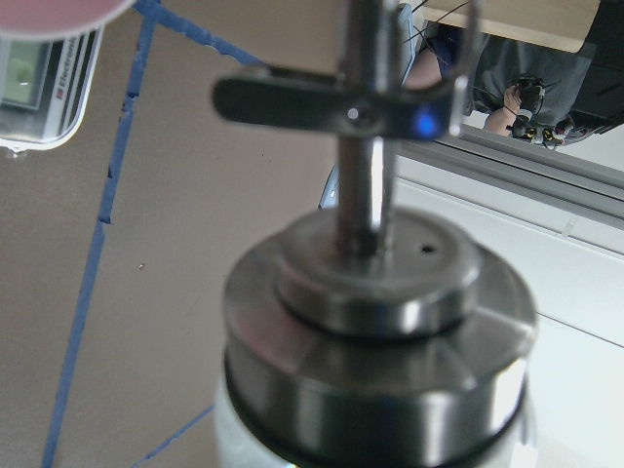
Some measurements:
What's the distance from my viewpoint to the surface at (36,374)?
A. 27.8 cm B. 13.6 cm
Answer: A
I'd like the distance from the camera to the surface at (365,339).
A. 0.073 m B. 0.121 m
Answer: B
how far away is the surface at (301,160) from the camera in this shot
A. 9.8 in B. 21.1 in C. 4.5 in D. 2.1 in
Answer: B
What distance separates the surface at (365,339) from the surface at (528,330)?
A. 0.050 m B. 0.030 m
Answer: A
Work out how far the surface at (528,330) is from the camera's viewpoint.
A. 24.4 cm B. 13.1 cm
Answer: B
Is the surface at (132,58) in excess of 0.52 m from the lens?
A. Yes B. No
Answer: B
